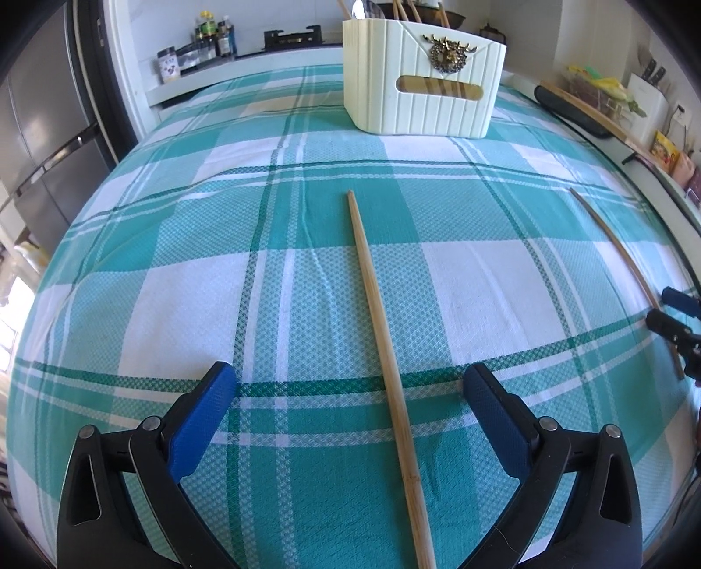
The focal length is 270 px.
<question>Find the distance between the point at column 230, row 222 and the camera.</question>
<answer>17 cm</answer>
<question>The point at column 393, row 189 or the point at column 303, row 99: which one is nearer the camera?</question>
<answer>the point at column 393, row 189</answer>
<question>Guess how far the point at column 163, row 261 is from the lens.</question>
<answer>15 cm</answer>
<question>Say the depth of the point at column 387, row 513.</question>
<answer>8 cm</answer>
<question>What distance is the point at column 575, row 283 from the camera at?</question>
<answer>14 cm</answer>
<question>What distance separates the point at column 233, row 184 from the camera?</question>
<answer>19 cm</answer>
